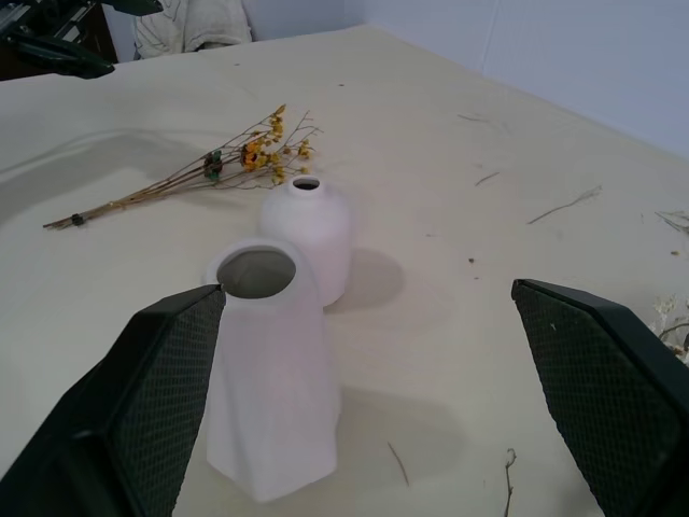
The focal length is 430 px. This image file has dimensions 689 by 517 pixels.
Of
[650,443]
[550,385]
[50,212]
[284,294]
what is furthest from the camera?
[50,212]

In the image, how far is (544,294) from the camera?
9.0 centimetres

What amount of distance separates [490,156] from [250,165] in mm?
311

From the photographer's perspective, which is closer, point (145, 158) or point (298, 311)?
point (298, 311)

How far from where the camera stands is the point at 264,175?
0.469 metres

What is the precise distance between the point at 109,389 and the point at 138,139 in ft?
1.701

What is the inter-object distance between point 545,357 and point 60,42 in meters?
0.367

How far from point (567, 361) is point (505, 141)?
57.5cm

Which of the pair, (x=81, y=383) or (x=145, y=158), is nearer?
(x=81, y=383)

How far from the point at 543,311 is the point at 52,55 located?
1.170ft

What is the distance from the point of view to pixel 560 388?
3.26 inches

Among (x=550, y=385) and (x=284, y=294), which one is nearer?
(x=550, y=385)

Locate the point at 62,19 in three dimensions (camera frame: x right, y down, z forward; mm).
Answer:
(-202, -173, 311)

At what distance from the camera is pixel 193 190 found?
44.1 centimetres

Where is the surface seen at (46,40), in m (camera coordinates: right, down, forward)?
(-0.205, -0.152, 0.298)

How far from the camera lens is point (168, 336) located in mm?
72

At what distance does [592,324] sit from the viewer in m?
0.073

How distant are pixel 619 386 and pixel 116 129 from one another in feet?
1.917

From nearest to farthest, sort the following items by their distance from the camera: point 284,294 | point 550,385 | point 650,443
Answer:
point 650,443 → point 550,385 → point 284,294

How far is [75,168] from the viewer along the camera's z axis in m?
0.455

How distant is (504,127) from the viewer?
0.629 meters

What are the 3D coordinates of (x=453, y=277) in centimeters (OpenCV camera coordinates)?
(10.3, 1.9, 37.6)

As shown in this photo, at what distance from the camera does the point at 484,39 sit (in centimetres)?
78.0
